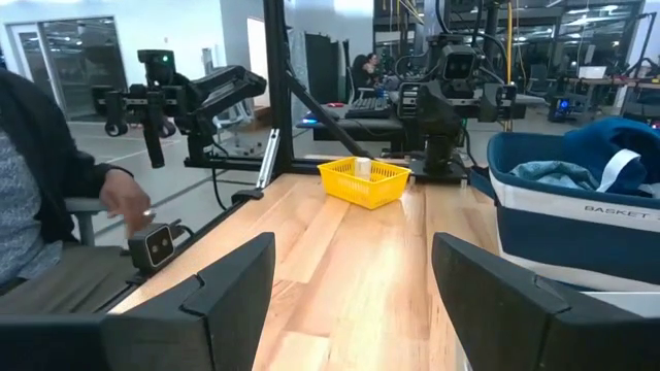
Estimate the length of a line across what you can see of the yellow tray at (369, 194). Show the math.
Real size: about 16.5 cm
Opposite edges: (319, 171), (403, 192)
Apparent size = sqrt((403 - 319)^2 + (192 - 171)^2) = 87 px
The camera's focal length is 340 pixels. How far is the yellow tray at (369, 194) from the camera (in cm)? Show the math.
Depth = focal length * real size / apparent size = 340 * 16.5 / 87 = 64.5 cm
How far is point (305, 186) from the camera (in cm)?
73.0
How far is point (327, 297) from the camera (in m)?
0.38
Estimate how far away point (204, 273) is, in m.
0.07
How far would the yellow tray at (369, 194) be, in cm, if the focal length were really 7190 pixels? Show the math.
Depth = focal length * real size / apparent size = 7190 * 16.5 / 87 = 1363.6 cm
